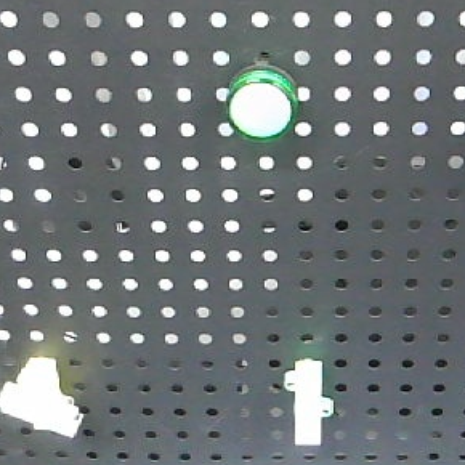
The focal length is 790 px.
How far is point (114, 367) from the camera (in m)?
0.382
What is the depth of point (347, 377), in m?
0.382
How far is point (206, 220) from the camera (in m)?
0.340
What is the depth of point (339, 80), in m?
0.312
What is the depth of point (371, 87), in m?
0.314
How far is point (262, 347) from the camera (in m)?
0.371
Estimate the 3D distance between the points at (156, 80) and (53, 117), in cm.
4.6
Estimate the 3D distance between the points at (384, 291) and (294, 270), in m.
0.042
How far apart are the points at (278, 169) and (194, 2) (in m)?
0.078
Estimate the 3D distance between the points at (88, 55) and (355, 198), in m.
0.123
